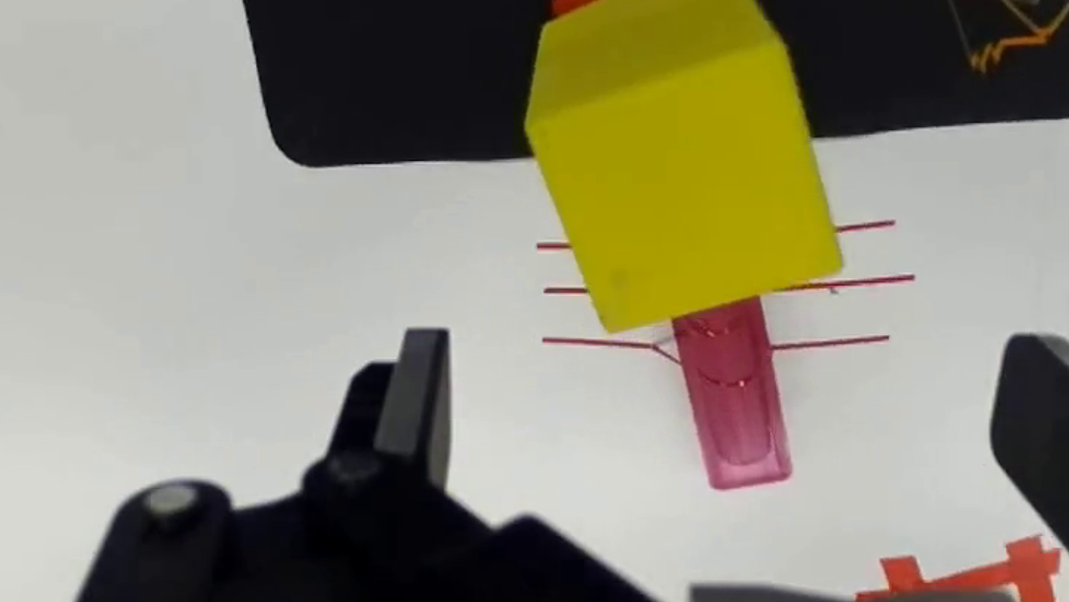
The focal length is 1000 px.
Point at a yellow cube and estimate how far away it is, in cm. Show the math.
Position in the image: (664, 116)
Edges: (544, 180), (801, 104)
Size in pixels = sqrt((801 - 544)^2 + (180 - 104)^2) = 268 px
True size ≈ 4.9 cm
Depth = focal length * true size / size in pixels = 1000 * 4.9 / 268 = 18.3 cm
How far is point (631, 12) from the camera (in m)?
0.24
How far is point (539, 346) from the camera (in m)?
0.51
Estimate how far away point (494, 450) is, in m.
0.54
